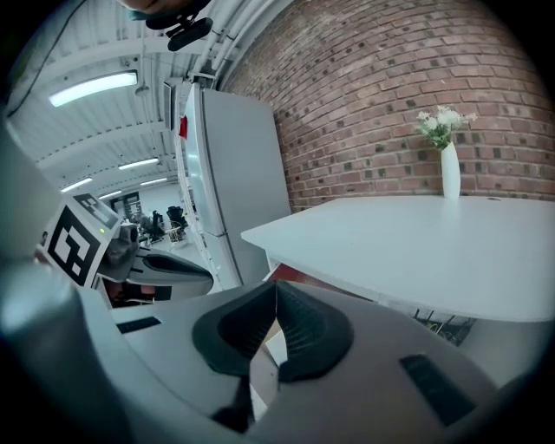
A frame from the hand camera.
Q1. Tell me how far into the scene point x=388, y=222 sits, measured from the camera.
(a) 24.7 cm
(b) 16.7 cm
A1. a

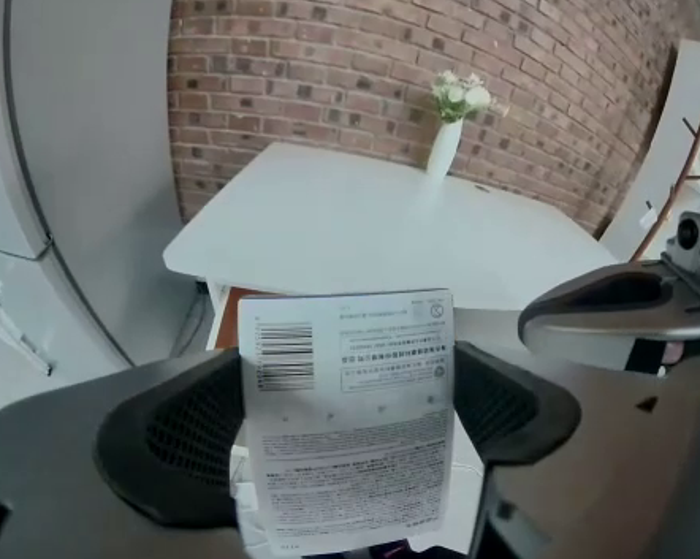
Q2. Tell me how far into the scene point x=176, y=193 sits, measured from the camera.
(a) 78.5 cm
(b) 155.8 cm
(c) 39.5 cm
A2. a

